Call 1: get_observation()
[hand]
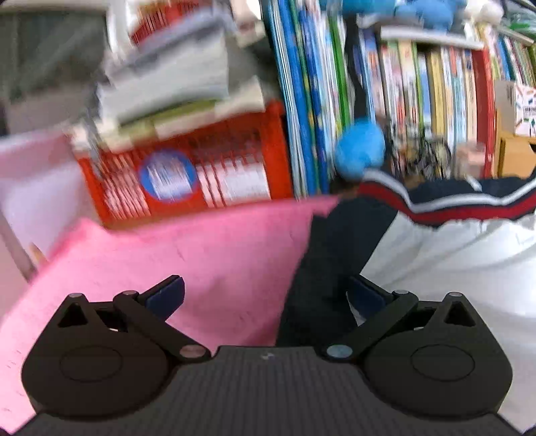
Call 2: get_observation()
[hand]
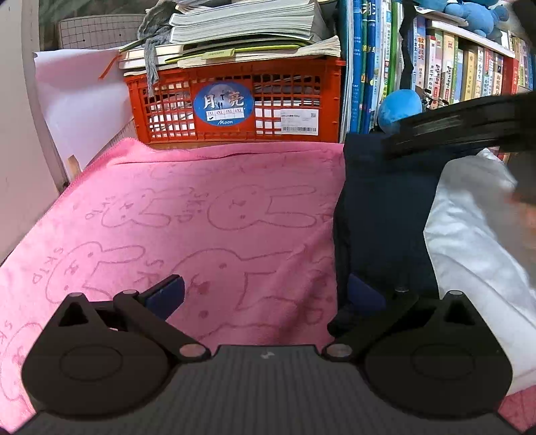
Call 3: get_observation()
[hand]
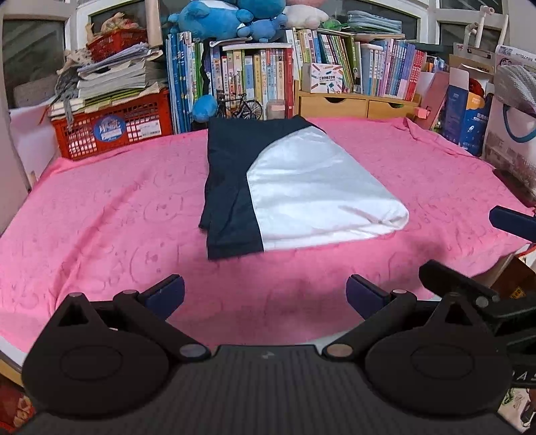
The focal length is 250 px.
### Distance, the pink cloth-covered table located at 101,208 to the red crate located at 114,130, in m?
0.357

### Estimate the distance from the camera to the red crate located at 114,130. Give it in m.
0.570

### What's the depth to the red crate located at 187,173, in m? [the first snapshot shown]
0.348

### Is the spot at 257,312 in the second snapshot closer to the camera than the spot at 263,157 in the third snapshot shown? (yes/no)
yes

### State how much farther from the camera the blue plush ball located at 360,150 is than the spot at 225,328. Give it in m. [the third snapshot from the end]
0.112

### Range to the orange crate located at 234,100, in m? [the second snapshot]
0.358

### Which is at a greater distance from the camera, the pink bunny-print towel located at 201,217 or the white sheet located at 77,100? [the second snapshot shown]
white sheet

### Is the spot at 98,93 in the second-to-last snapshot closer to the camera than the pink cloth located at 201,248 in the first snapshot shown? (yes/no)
no

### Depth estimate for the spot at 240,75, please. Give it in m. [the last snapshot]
0.628

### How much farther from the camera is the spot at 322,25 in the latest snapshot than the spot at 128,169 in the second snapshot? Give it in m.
0.301

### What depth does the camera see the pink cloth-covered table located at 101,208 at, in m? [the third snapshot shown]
0.340

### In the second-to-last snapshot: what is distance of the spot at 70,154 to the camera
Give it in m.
0.278

